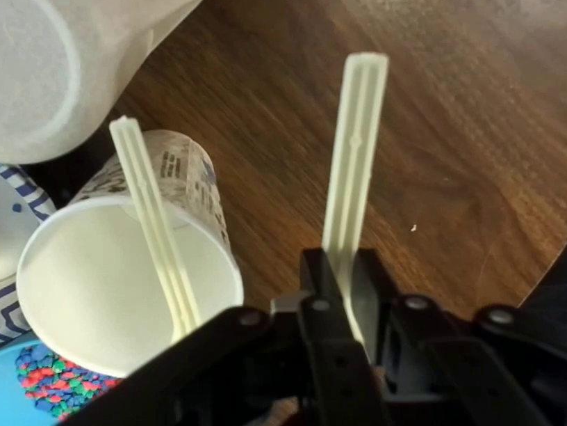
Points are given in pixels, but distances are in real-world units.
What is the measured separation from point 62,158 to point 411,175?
0.20m

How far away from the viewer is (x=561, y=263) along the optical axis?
1.67 meters

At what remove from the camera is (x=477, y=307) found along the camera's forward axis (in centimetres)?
36.2

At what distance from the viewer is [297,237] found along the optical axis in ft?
1.05

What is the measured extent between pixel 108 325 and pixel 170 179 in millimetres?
66

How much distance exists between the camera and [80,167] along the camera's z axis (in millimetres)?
284

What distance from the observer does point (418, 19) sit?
268 millimetres

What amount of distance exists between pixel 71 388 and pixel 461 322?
30.1cm

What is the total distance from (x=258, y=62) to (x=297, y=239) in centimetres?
11.2

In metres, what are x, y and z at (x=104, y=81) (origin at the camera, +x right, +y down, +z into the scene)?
(-0.061, -0.045, 0.170)

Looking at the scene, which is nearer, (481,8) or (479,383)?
(479,383)

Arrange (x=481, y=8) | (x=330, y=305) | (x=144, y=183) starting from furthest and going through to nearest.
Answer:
(x=481, y=8)
(x=144, y=183)
(x=330, y=305)

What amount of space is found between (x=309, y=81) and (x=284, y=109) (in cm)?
2.0

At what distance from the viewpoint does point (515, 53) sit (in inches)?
11.12

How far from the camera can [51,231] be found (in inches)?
7.25

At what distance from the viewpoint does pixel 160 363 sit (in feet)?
0.34

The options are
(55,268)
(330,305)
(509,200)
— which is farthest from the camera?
(509,200)

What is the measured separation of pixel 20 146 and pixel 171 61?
0.369 ft

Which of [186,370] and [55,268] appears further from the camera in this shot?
[55,268]

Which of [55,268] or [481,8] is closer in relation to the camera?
[55,268]

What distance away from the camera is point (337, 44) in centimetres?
26.9

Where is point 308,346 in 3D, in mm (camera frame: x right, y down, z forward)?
(5, 27, 104)

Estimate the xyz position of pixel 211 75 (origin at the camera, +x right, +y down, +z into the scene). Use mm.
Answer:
(-39, -73, 270)
